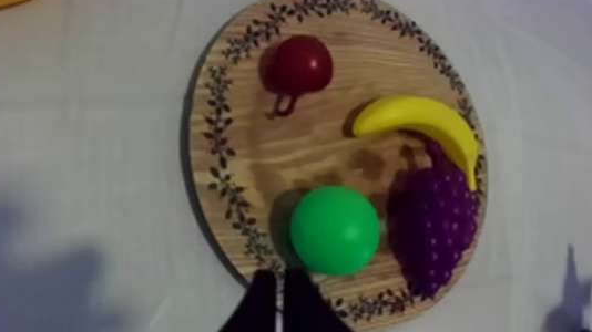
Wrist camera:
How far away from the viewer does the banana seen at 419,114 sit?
~384 millimeters

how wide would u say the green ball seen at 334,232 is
~68 millimeters

